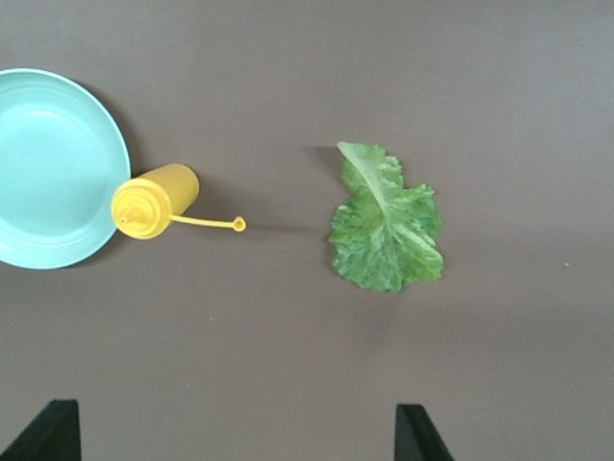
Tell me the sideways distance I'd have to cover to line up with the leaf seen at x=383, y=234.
I'd say 12.0 cm to the right.
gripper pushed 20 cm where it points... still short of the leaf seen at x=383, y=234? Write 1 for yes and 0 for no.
1
